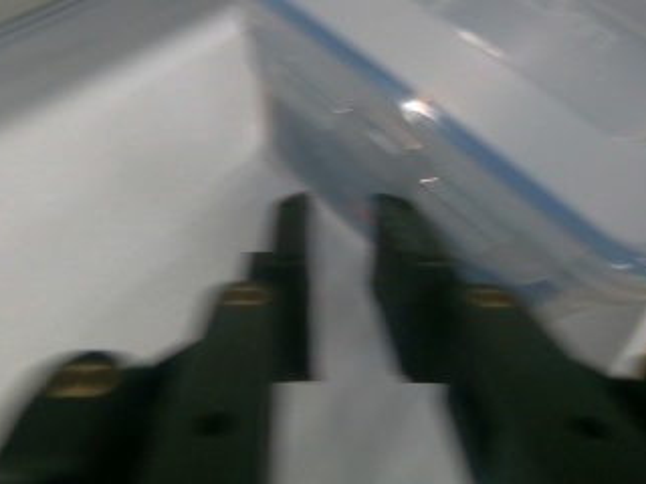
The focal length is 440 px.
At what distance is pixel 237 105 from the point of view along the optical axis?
0.564 ft

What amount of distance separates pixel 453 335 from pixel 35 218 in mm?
137

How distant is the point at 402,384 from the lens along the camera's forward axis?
13.2cm

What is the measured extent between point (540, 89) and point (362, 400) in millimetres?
155

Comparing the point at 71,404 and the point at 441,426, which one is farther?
the point at 441,426

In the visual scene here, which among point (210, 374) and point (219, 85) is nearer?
point (210, 374)

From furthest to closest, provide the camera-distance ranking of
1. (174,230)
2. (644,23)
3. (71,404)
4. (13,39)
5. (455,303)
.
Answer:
(644,23) → (13,39) → (174,230) → (455,303) → (71,404)

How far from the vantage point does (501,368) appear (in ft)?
0.205

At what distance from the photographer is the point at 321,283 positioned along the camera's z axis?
142 mm

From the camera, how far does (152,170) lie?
0.509ft

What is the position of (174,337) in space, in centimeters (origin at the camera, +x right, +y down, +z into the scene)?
(-4.5, 2.9, 13.0)

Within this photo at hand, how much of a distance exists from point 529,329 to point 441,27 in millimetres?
177

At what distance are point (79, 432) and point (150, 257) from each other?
3.67 inches

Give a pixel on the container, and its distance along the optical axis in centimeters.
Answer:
(509, 130), 18.1 centimeters

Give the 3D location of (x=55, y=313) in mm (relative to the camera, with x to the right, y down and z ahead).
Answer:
(-81, 22, 130)

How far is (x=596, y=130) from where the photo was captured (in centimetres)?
18.6

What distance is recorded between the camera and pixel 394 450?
123 millimetres

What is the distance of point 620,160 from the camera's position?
0.591ft
